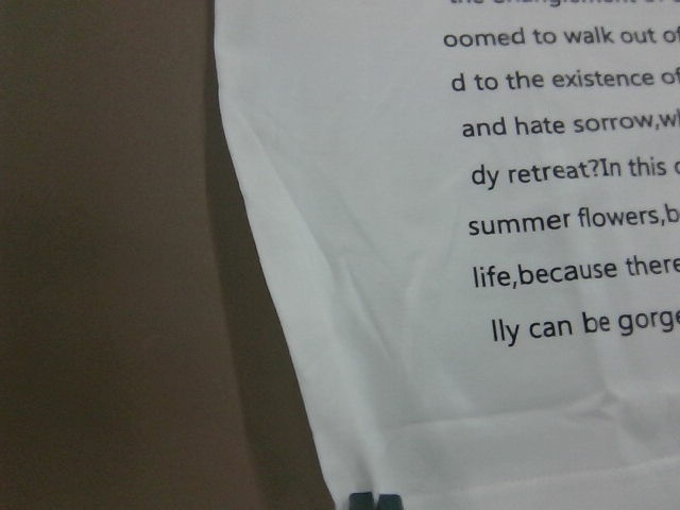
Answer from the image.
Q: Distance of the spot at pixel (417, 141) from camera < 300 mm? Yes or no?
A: Yes
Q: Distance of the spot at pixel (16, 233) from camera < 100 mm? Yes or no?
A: No
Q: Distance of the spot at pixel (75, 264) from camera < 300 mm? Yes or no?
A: Yes
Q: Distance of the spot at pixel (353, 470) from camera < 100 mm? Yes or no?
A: No
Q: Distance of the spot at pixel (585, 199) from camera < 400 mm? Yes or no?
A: Yes
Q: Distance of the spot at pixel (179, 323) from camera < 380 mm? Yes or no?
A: Yes
